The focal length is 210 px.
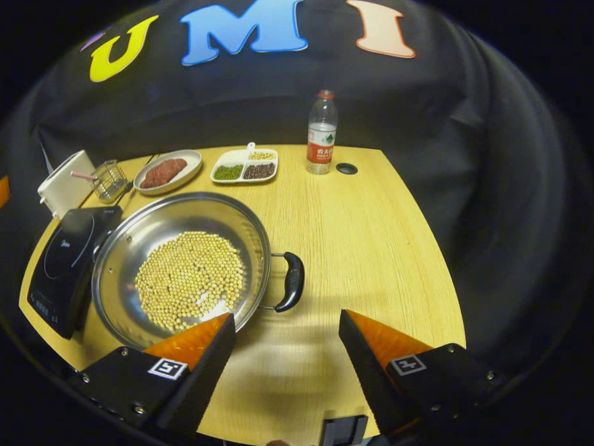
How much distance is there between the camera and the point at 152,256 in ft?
0.933

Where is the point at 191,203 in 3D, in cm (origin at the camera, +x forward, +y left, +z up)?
(31.7, 17.8, 3.9)

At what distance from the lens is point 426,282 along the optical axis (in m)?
0.278

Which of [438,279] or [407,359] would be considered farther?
[438,279]

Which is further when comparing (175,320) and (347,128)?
(347,128)

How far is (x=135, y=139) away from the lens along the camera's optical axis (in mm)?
500

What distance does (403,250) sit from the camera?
0.325 meters

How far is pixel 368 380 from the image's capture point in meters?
0.070

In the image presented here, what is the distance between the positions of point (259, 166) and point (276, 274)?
12.65 inches

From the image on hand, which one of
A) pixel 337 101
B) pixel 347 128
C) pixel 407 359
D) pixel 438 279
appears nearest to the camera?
pixel 407 359

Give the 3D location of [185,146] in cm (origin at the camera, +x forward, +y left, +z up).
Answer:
(57.7, 36.6, 29.7)

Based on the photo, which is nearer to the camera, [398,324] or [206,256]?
[398,324]

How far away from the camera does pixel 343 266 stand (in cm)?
30.2

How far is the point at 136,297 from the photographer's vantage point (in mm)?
225

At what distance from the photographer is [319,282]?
284 millimetres

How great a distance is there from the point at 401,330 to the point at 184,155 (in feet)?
2.308

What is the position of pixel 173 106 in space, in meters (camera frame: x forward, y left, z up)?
(0.451, 0.366, 0.412)

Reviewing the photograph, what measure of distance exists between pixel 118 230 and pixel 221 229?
7.50 inches

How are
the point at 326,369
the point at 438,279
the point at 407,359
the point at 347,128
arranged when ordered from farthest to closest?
the point at 347,128 → the point at 438,279 → the point at 326,369 → the point at 407,359

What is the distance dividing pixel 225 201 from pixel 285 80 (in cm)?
43.1

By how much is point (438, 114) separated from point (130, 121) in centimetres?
99.4

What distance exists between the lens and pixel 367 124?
0.531 metres

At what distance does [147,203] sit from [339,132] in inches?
22.69
